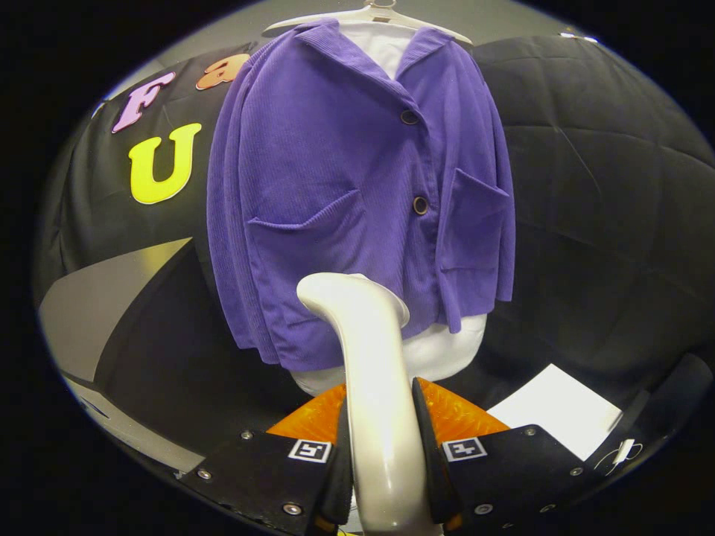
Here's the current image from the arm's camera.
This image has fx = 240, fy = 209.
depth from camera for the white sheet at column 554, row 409 Its depth is about 34.0cm.
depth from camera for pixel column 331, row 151 Its depth is about 23.5cm.
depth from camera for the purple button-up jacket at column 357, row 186 Its depth is about 25.5cm.
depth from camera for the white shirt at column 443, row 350 Its depth is about 35.2cm.
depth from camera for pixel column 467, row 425 Its depth is about 7.5cm.
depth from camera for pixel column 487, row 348 Its depth is about 80.6cm.
